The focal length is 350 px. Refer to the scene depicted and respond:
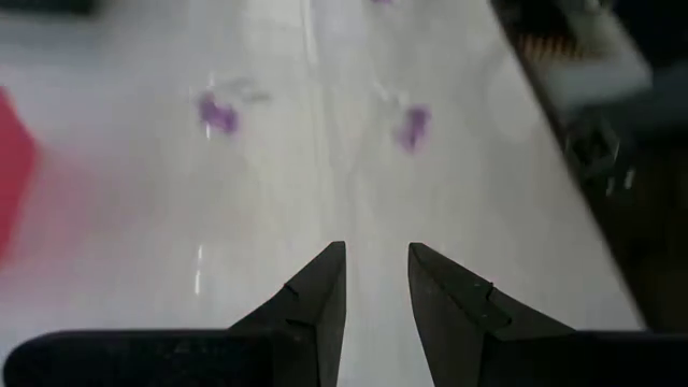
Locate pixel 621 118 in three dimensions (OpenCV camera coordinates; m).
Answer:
(0.265, -0.075, 0.332)

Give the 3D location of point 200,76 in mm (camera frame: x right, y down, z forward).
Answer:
(-135, -110, 319)

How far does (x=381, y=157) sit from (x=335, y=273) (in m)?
0.248

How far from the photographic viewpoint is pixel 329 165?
30.6 cm

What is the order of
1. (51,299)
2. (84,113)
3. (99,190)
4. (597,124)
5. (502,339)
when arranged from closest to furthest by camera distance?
(502,339)
(51,299)
(99,190)
(84,113)
(597,124)

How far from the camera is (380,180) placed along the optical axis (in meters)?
0.310

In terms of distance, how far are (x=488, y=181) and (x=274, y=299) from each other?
30.8 cm

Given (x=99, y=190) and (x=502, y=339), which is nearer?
(x=502, y=339)

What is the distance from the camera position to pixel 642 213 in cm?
33.5

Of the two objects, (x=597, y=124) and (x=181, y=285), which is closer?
(x=181, y=285)

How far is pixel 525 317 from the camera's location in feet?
0.203

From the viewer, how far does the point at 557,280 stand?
0.301 metres

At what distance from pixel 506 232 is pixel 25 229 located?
371mm

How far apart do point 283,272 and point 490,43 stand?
1.250ft

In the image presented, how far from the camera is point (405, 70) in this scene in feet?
1.245

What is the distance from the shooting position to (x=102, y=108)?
0.286 metres

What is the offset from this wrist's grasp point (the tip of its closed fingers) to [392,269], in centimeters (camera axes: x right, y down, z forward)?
(2.6, 3.8, 16.5)

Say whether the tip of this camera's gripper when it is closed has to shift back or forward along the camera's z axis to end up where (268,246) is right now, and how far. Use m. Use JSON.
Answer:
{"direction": "forward", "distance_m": 0.153}

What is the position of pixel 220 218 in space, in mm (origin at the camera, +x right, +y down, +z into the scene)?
(-96, 17, 265)

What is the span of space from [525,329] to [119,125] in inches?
12.65

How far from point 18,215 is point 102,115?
0.096 m

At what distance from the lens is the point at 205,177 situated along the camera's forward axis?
27.7 cm

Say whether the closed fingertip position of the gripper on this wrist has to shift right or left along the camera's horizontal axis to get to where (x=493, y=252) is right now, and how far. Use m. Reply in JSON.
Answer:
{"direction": "right", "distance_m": 0.117}

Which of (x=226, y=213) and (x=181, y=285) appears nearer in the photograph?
(x=181, y=285)

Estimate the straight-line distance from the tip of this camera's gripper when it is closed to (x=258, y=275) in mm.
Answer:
165

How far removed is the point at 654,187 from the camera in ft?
1.107

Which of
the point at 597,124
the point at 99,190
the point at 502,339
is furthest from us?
the point at 597,124
